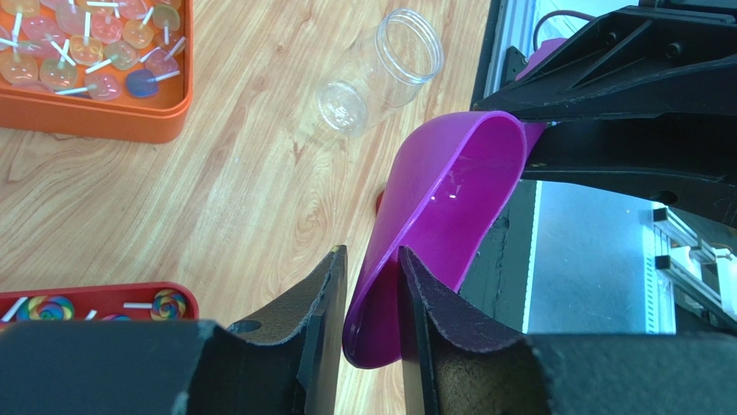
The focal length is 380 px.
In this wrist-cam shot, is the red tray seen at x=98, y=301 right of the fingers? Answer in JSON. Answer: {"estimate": false}
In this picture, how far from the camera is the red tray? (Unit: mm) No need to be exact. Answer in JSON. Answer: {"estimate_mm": 256}
